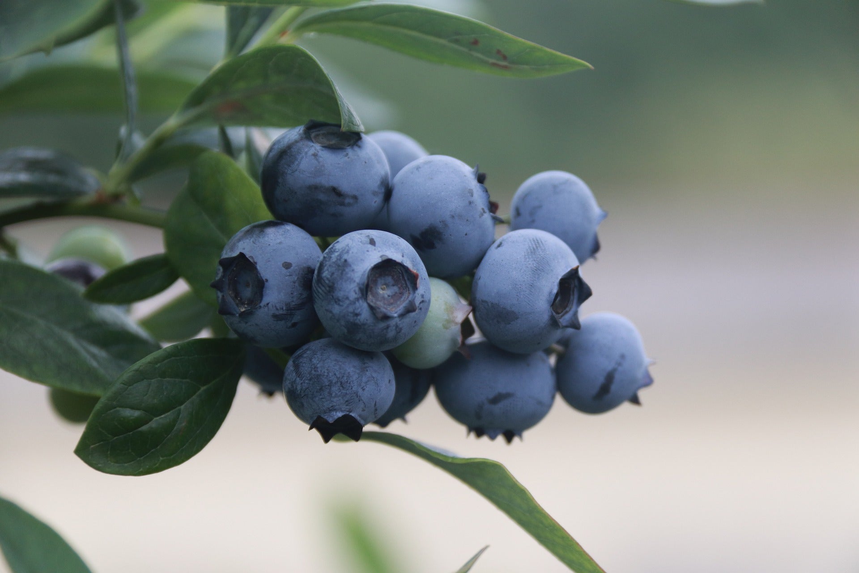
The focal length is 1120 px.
Operator: Of the two, the blueberry at <324, 179> and the green stem at <141, 155>, which one is farther back?
Robot: The green stem
Operator: the depth at the point at <492, 283>? I need it in inches.
Robot: Around 5.6 inches
Operator: How far into the scene is the pale green unripe berry at <435, 329>, counting from the camera? I need it in inches.
Robot: Around 5.6 inches
Operator: What distance separates the green leaf at <268, 92> from the camera? I need it in inches.
Robot: Around 5.8 inches
